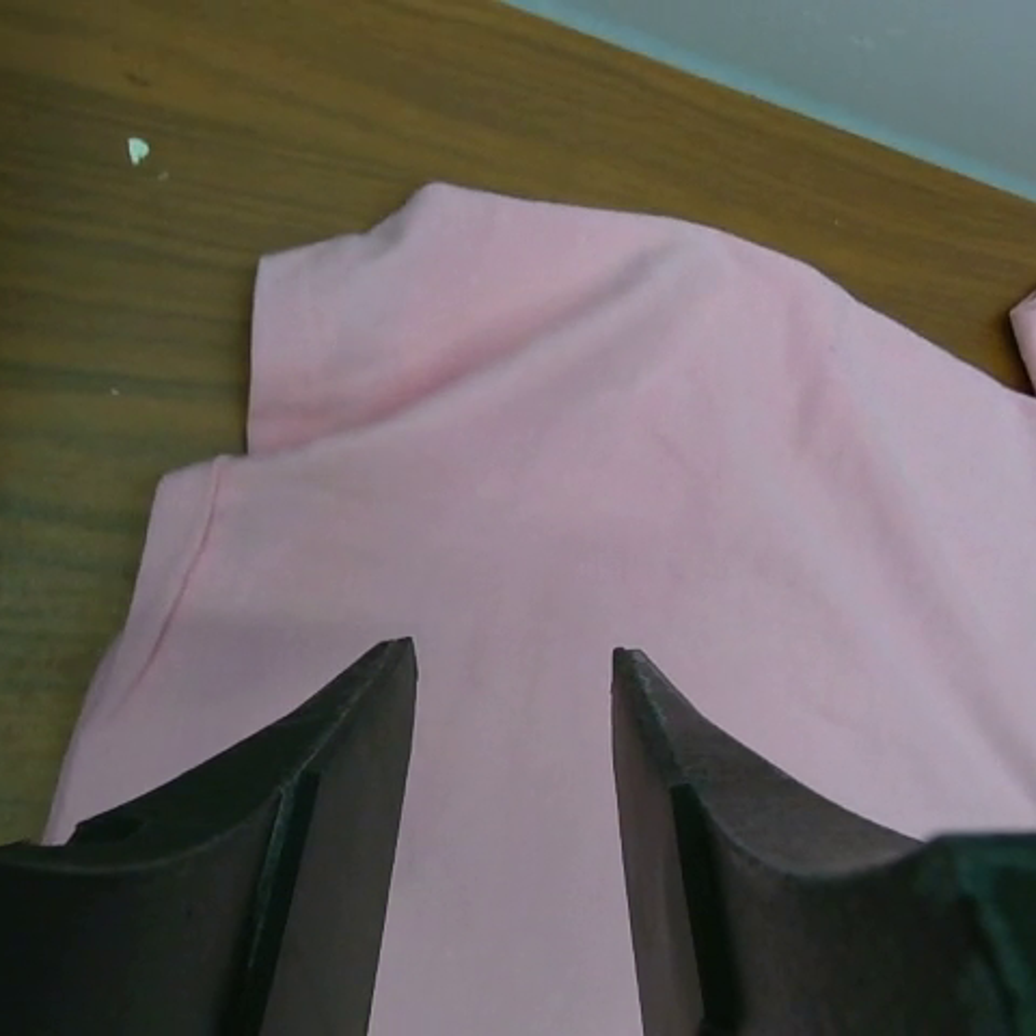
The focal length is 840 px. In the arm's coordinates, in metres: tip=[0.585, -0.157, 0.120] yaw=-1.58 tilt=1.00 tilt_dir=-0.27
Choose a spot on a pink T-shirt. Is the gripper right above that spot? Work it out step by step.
Pink T-shirt: pixel (555, 432)
Going straight down, the gripper lands at: (390, 645)
Error right in the picture ≈ 0.050 m
Error up in the picture ≈ 0.065 m
Picture right, in the arm's axes = (cos(yaw), sin(yaw)) = (cos(-1.58), sin(-1.58)) = (-0.009, -1.000)
Picture up, in the arm's axes = (-sin(yaw), cos(yaw)) = (1.000, -0.009)
Move = error right · picture right + error up · picture up = 0.050 · (-0.009, -1.000) + 0.065 · (1.000, -0.009) = (0.065, -0.051) m
Goal = tip + move = (0.585, -0.157) + (0.065, -0.051) = (0.650, -0.208) m
Length of the move = √(0.065² + (-0.051)²) = 0.083 m
Lined up (within 0.02 m)? 0.083 ≥ 0.02, so no
